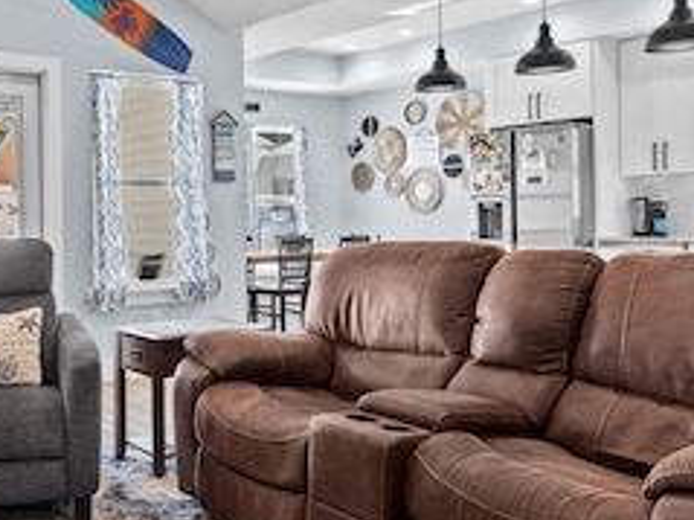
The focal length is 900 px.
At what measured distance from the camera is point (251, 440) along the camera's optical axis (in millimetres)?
2937

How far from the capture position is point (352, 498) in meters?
2.54

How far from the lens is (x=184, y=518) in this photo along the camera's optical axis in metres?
3.20

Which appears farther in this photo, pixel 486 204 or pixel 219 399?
pixel 486 204

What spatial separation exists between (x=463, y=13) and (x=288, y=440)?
5429 millimetres

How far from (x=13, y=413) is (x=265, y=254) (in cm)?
606

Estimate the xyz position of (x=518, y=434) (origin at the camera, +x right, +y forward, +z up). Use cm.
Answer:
(46, 278, -50)

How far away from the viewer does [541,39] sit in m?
5.39

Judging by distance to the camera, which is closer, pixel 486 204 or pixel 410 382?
pixel 410 382

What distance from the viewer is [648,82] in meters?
7.22

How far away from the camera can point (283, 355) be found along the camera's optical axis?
3.38 meters

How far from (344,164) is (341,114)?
0.56m

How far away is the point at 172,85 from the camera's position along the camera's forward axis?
5904 millimetres

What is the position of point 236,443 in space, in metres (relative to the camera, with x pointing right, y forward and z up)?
(-0.38, 3.00, -0.60)

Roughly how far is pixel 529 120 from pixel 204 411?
5.03 metres

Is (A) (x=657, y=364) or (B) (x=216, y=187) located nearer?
(A) (x=657, y=364)

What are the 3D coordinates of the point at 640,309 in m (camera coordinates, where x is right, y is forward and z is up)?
(0.77, 2.74, -0.13)

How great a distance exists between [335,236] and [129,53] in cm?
485

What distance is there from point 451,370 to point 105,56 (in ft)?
11.5

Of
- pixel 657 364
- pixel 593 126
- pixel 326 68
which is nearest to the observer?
pixel 657 364

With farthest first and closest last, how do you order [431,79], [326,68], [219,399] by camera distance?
[326,68] > [431,79] > [219,399]

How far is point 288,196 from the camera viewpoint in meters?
9.90

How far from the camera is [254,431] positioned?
2932 mm
